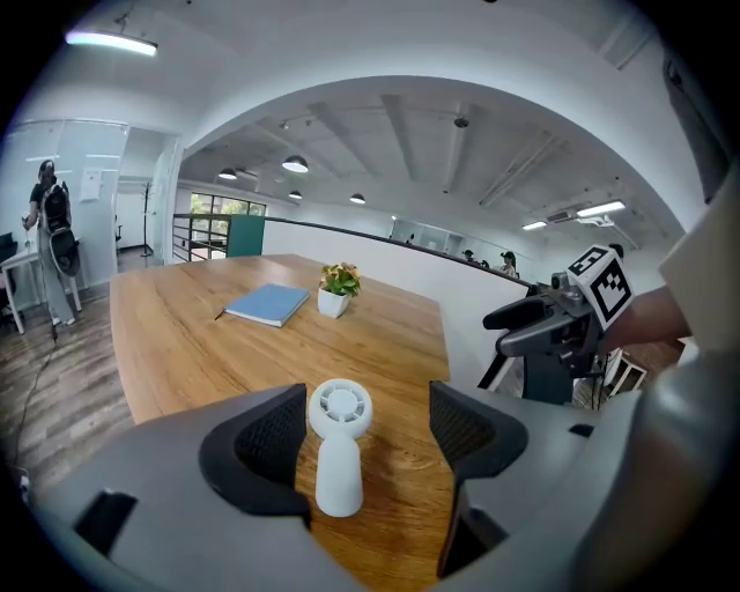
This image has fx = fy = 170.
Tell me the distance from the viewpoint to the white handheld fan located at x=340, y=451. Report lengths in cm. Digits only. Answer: 12.9
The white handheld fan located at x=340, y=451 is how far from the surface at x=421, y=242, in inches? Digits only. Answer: 235.8
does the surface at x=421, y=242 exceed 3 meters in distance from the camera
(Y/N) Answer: Y
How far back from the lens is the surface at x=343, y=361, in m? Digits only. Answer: 0.303
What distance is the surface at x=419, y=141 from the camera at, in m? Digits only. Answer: 3.017
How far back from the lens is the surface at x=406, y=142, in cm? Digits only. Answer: 318.6
